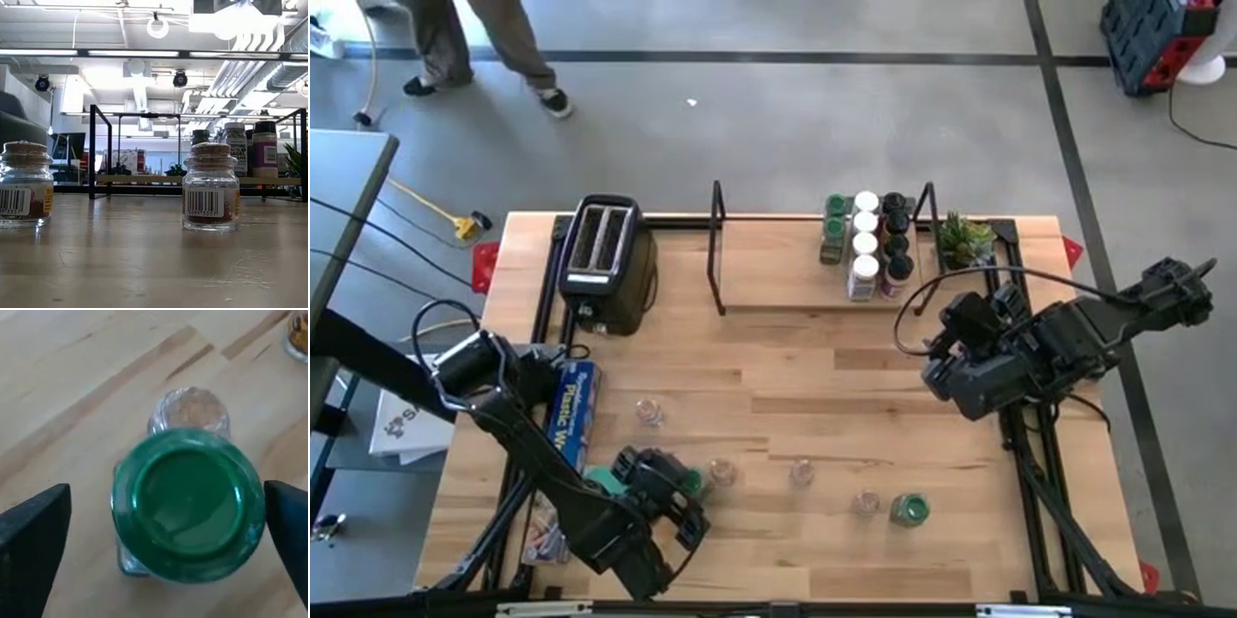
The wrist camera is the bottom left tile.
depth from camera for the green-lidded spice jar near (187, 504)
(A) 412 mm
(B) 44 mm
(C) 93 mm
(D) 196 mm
C
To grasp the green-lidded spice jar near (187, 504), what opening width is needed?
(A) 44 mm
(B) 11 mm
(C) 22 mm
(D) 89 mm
A
